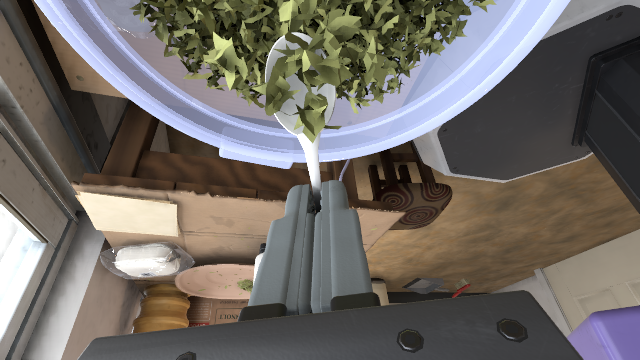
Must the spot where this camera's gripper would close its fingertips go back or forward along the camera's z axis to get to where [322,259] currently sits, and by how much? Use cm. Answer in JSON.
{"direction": "back", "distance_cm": 5.8}

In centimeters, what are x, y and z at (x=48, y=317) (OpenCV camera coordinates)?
(-40.4, 20.4, 45.5)

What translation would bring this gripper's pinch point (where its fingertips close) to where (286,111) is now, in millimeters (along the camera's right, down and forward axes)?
(-17, -47, -4)

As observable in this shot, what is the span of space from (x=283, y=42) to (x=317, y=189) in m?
0.07

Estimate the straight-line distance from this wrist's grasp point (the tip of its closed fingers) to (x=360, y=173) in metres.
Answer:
0.98

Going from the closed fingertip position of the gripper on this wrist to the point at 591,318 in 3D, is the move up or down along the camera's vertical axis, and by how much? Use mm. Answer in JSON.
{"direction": "down", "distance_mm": 126}

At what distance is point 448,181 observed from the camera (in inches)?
47.59

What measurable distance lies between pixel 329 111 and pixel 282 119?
23mm

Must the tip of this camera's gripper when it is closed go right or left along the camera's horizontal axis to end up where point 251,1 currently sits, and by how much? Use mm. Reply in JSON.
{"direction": "left", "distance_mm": 52}

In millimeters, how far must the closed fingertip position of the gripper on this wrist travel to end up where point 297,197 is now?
22

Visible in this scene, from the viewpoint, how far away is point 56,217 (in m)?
0.47

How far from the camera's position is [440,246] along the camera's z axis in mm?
1768

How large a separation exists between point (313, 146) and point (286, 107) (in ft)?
0.08

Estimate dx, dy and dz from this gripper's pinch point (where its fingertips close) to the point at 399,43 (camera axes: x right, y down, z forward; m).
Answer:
(0.069, -0.133, 0.115)

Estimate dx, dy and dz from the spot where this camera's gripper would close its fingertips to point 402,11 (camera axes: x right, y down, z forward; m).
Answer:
(0.065, -0.147, 0.089)

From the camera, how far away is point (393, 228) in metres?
0.98

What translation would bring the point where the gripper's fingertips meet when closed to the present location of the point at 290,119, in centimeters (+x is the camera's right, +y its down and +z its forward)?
(-1.5, -4.3, -0.4)

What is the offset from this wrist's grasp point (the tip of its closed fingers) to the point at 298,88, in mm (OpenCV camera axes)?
(-11, -58, -4)

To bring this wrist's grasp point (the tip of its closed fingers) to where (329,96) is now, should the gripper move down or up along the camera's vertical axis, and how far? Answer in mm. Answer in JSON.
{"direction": "up", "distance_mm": 53}

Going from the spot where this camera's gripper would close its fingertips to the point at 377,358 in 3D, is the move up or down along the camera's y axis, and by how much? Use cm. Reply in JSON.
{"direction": "down", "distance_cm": 1.8}
